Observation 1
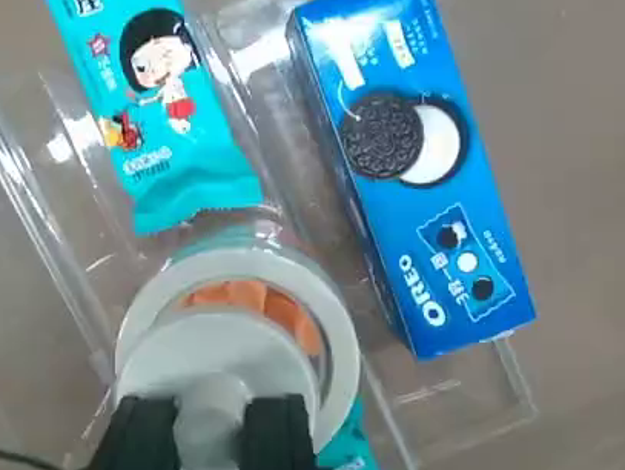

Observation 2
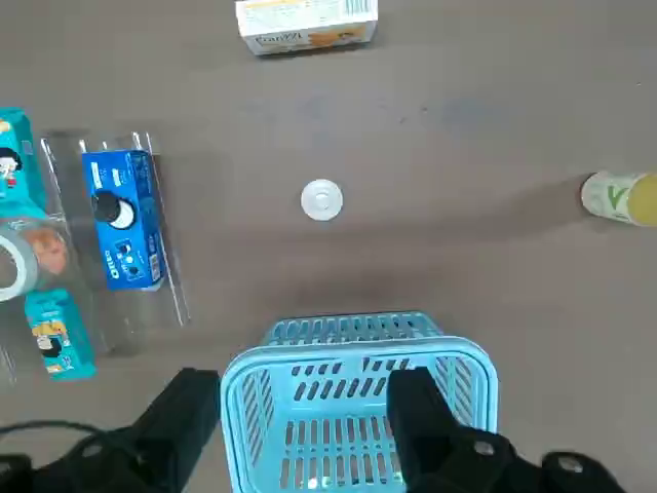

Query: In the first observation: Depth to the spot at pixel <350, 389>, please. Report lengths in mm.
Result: 195
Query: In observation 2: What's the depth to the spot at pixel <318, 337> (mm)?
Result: 523
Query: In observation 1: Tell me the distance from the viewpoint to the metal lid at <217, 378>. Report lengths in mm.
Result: 149
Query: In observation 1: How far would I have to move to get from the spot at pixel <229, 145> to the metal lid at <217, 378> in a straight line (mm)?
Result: 106
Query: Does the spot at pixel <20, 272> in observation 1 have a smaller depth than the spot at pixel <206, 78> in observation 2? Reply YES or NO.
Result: YES
